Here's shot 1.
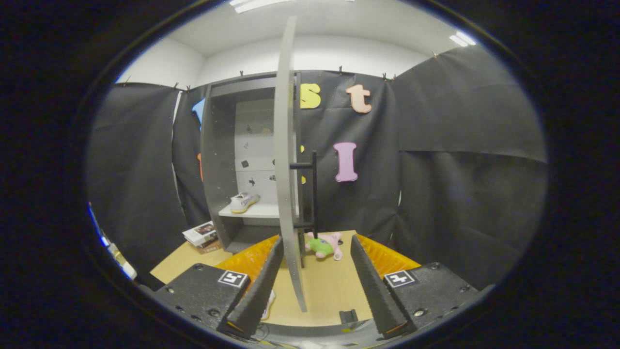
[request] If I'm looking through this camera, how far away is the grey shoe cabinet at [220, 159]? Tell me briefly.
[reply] 61.0 cm.
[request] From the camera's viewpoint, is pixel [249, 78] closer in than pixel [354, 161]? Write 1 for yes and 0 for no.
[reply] 1
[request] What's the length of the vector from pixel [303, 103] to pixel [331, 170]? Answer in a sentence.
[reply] I'd say 59.5 cm.
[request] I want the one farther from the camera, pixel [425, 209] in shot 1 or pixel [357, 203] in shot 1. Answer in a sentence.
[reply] The farther one is pixel [357, 203] in shot 1.
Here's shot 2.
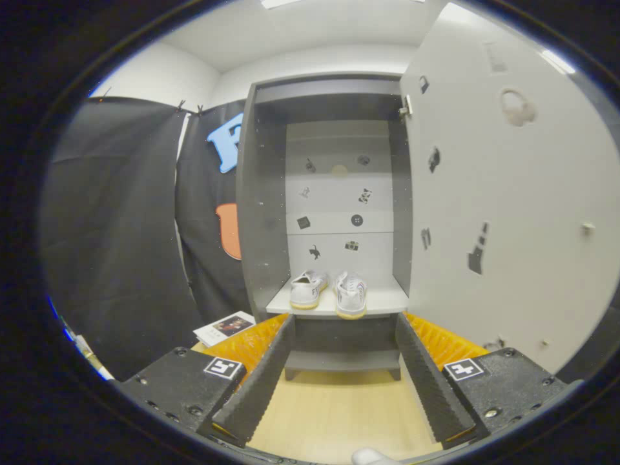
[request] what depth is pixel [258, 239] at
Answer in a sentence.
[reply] The camera is 47.7 cm from pixel [258, 239].
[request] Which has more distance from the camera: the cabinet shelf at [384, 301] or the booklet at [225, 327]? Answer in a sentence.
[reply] The booklet is more distant.
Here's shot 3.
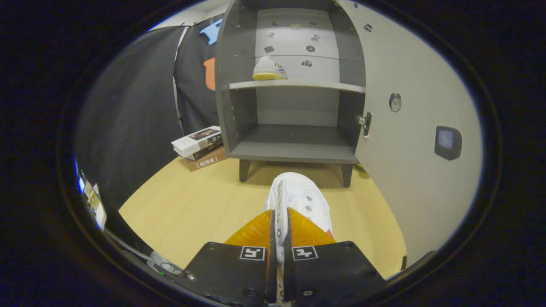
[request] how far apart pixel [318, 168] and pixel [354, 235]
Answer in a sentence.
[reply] The distance is about 29.8 cm.
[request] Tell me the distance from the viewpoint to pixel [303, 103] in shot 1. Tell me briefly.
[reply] Somewhere near 101.4 cm.
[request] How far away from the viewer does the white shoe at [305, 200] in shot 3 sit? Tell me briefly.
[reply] Roughly 16.2 cm.
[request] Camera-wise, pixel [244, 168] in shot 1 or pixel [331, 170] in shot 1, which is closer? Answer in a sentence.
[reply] Pixel [244, 168] in shot 1 is nearer the lens.
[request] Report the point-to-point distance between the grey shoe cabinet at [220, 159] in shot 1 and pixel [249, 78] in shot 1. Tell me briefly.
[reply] About 41.7 cm, straight-line.
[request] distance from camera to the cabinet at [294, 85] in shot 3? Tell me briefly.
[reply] 27.1 cm.
